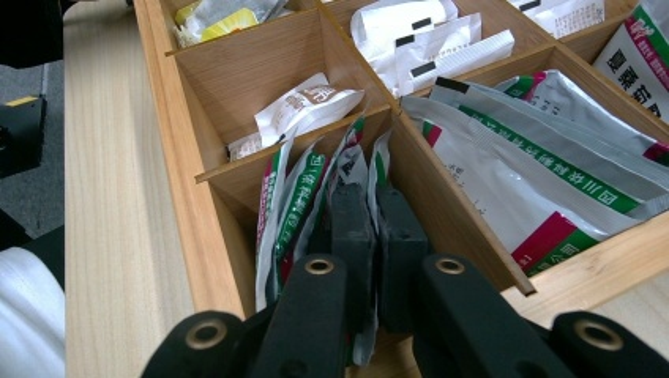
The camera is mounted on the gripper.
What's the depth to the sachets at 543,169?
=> Roughly 10.0 centimeters.
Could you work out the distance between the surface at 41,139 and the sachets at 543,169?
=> About 134.7 centimeters, straight-line.
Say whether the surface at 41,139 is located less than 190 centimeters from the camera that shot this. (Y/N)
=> Y
